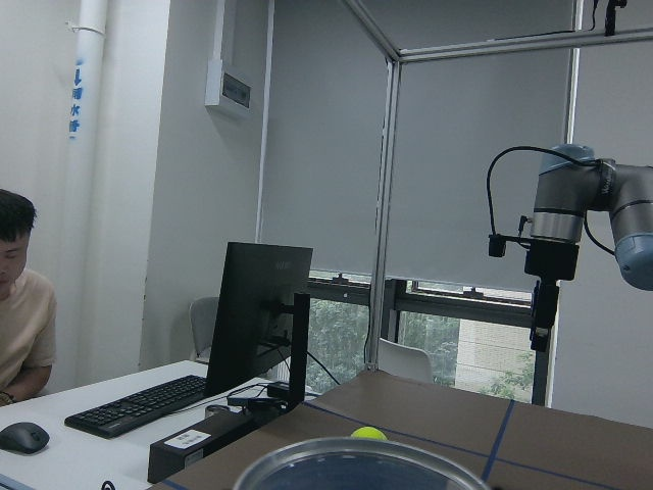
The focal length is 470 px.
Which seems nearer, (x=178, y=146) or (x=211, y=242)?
(x=178, y=146)

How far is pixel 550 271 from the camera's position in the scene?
0.733m

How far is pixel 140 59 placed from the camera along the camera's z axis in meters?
2.200

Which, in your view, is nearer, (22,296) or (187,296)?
(22,296)

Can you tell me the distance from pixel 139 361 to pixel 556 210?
1.976 meters

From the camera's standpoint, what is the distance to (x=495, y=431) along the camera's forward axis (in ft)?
3.222

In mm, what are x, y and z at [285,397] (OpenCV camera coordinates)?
(-109, 397, 1248)

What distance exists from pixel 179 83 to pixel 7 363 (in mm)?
1499

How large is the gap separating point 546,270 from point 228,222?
2.147m

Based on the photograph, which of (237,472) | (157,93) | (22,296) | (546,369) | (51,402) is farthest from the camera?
(546,369)

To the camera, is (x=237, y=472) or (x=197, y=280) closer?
(x=237, y=472)

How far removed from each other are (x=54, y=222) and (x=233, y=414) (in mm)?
1734

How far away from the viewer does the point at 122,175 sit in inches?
87.50

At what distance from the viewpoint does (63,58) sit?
7.469 ft

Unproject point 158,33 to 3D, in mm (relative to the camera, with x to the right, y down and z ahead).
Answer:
(-770, -981, 2170)

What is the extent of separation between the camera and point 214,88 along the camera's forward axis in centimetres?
244.2

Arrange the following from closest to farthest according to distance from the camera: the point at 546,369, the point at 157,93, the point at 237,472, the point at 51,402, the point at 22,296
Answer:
the point at 237,472 → the point at 51,402 → the point at 22,296 → the point at 157,93 → the point at 546,369

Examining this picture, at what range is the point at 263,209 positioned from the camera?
115.04 inches

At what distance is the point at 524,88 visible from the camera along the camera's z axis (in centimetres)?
233.8

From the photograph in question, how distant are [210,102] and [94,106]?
54.8 cm

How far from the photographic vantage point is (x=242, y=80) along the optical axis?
2620 mm

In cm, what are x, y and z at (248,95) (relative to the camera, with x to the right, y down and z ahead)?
(-44.4, -86.1, 269.1)

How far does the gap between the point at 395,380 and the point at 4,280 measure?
1013 millimetres
